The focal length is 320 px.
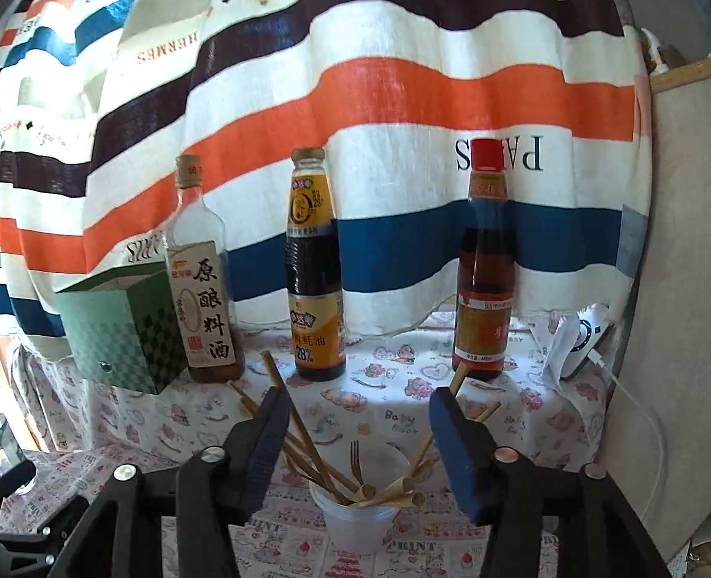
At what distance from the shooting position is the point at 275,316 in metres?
0.384

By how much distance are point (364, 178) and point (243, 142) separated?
0.156 meters

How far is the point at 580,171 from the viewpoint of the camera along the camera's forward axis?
24.9 cm

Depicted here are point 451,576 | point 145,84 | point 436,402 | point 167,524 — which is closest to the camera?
point 436,402

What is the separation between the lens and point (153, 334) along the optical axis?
305 mm

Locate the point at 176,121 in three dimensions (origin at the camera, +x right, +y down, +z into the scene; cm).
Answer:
(-23.6, -22.6, 32.8)

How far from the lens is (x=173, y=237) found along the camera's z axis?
0.291 m

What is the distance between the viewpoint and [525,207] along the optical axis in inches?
10.48

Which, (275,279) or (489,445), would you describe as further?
(275,279)

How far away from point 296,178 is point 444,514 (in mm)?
407

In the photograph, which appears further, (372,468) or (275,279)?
(275,279)

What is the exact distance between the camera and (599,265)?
28.1cm

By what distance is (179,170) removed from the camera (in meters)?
0.276

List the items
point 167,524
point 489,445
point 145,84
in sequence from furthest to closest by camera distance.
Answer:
point 145,84
point 167,524
point 489,445

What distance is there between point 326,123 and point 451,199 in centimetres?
14.5

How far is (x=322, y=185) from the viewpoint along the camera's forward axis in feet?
0.965

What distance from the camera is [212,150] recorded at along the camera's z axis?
1.009ft

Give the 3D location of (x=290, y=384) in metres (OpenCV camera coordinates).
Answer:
(-0.073, 0.105, 0.337)

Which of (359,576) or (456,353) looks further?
(456,353)

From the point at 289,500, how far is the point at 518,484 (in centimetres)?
36.6

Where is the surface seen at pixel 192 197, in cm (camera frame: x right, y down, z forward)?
(-17.3, -10.0, 29.6)

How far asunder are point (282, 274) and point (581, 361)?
0.360m

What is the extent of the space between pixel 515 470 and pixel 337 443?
0.288m
